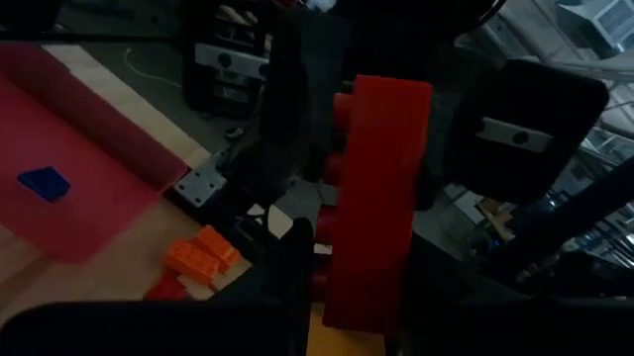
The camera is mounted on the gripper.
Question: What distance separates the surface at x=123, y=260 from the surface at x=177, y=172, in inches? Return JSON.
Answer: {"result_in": 5.4}

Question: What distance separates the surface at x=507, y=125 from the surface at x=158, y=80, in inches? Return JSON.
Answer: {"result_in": 102.8}

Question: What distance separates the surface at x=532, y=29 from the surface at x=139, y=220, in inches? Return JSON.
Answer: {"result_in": 181.7}

